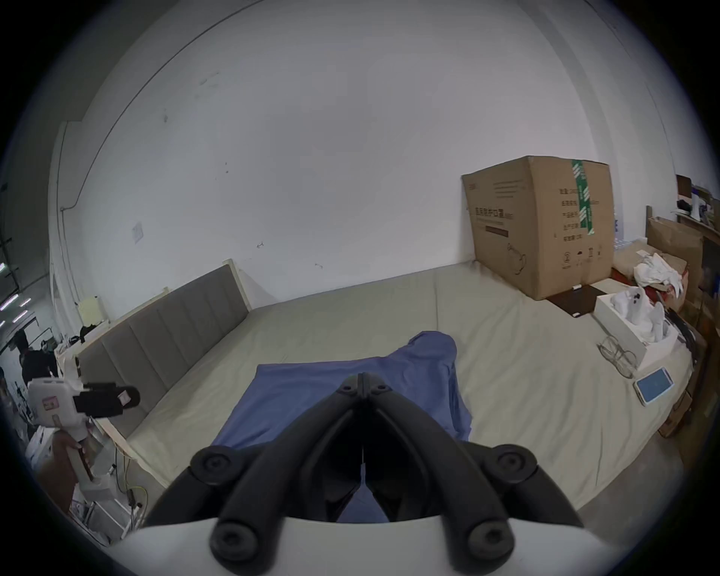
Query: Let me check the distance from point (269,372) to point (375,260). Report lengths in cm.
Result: 83.2 cm
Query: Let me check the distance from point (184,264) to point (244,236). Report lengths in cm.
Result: 69.3 cm
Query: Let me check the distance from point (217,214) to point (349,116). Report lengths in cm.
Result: 103.5 cm
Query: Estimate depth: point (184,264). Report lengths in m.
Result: 1.329 m
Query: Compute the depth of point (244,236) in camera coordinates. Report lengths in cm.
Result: 121.6 cm
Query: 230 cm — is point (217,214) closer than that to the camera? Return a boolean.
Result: True
